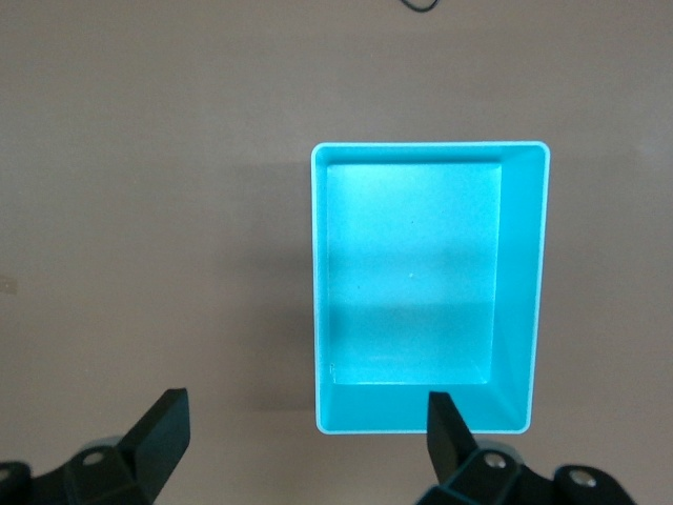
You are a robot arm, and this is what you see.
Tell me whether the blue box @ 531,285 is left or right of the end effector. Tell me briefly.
That's right.
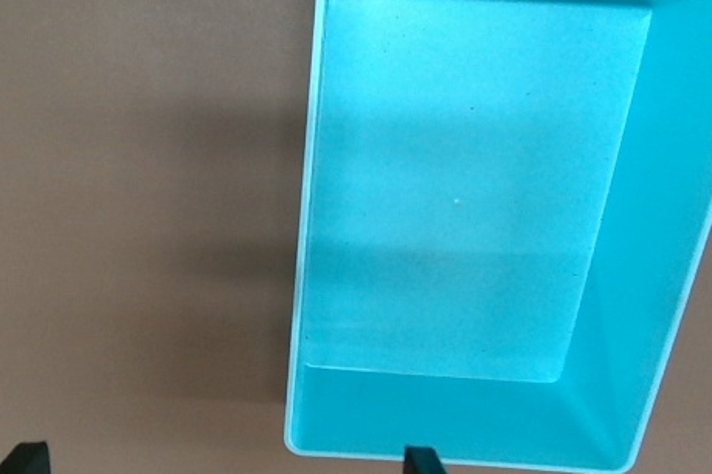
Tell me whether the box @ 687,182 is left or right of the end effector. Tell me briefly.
That's right.
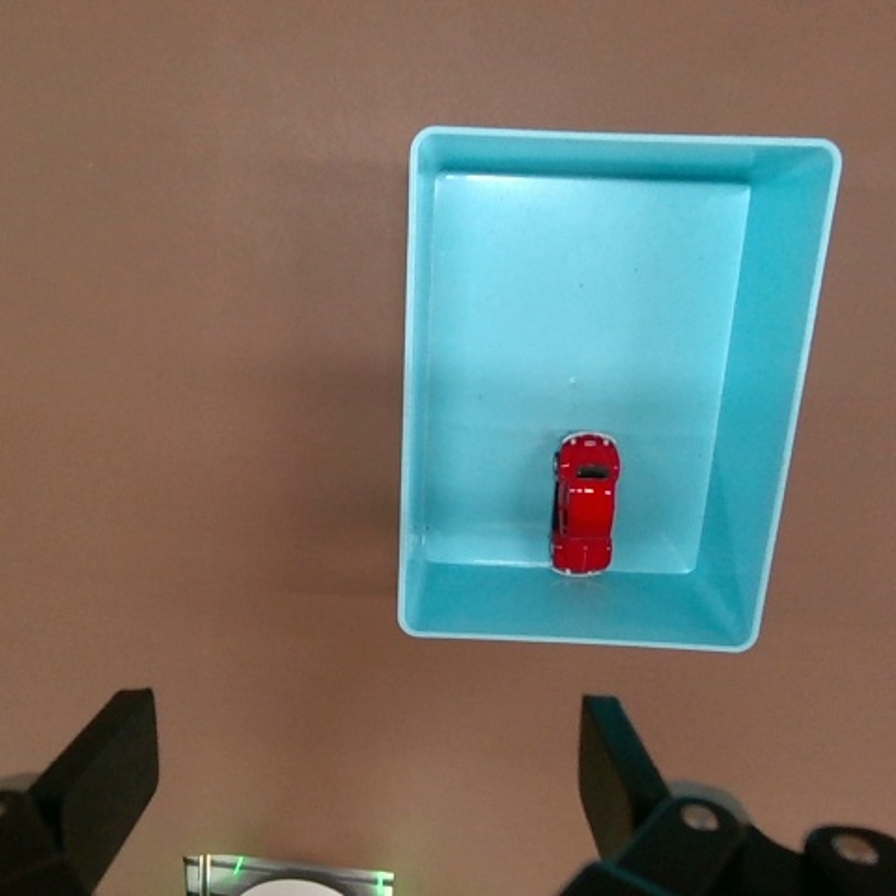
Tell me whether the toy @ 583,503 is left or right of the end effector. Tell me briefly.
That's right.
